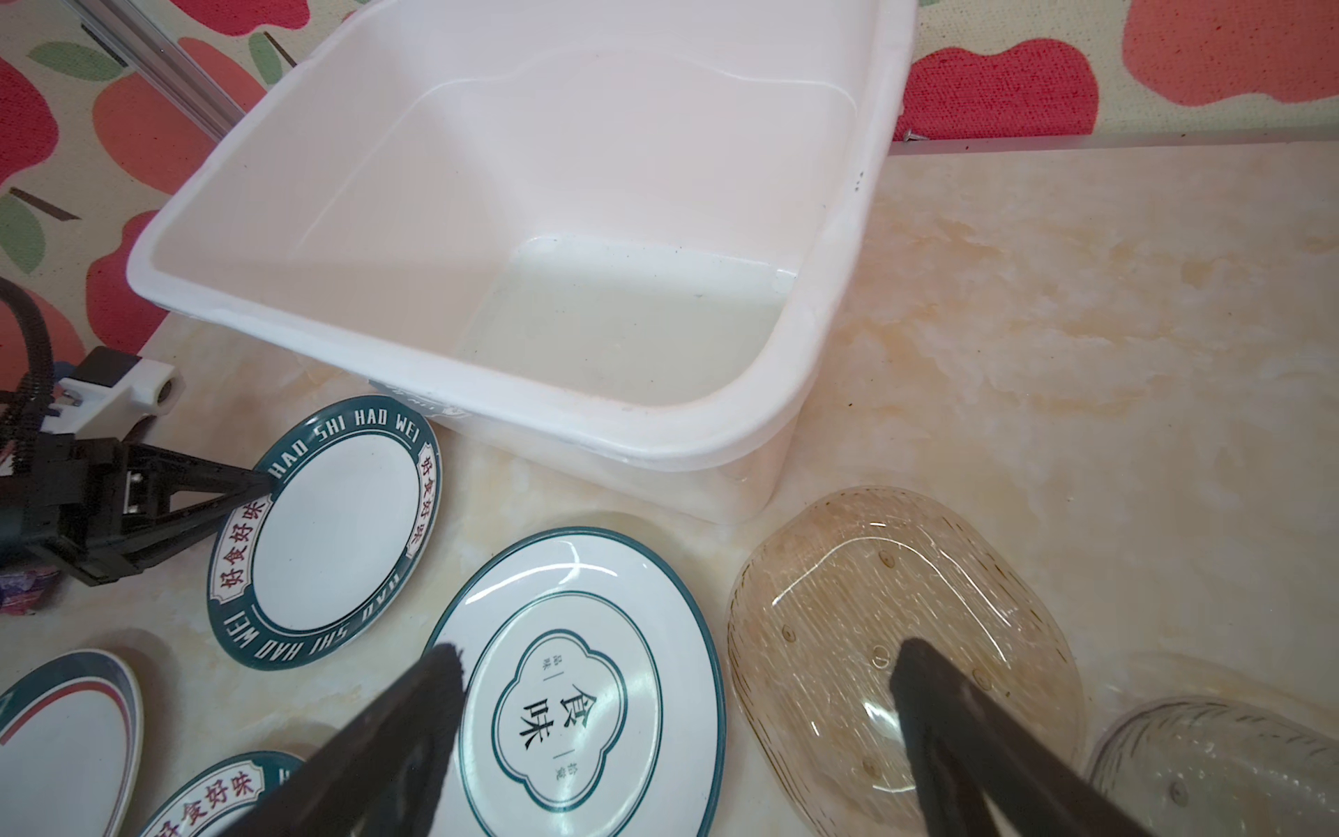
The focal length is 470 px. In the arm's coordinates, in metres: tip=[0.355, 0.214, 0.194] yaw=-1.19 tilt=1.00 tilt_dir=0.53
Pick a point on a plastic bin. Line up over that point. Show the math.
Plastic bin: pixel (615, 146)
Spot straight below the gripper: (750, 676)
Gap right in the image ≈ -0.059 m
Gap up in the image ≈ 0.305 m
Image right, in the arm's axes = (cos(yaw), sin(yaw)) = (cos(-1.19), sin(-1.19)) = (0.372, -0.928)
Image up, in the arm's axes = (-sin(yaw), cos(yaw)) = (0.928, 0.372)
Move = gap right × image right + gap up × image up = -0.059 × (0.372, -0.928) + 0.305 × (0.928, 0.372) = (0.261, 0.168) m
Target = tip + move = (0.355, 0.214) + (0.261, 0.168) = (0.616, 0.382) m
Length of the move = √(0.261² + 0.168²) = 0.310 m
Lined up before the move (within 0.02 m)? 0.310 ≥ 0.02, so no
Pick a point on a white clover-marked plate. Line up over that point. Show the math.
White clover-marked plate: pixel (579, 695)
Spot straight below the gripper: (750, 676)
Gap right in the image ≈ -0.096 m
Gap up in the image ≈ -0.008 m
Image right, in the arm's axes = (cos(yaw), sin(yaw)) = (cos(-1.19), sin(-1.19)) = (0.372, -0.928)
Image up, in the arm's axes = (-sin(yaw), cos(yaw)) = (0.928, 0.372)
Move = gap right × image right + gap up × image up = -0.096 × (0.372, -0.928) + (-0.008) × (0.928, 0.372) = (-0.043, 0.086) m
Target = tip + move = (0.355, 0.214) + (-0.043, 0.086) = (0.312, 0.300) m
Length of the move = √((-0.043)² + 0.086²) = 0.096 m
Lined up before the move (within 0.02 m)? 0.096 ≥ 0.02, so no
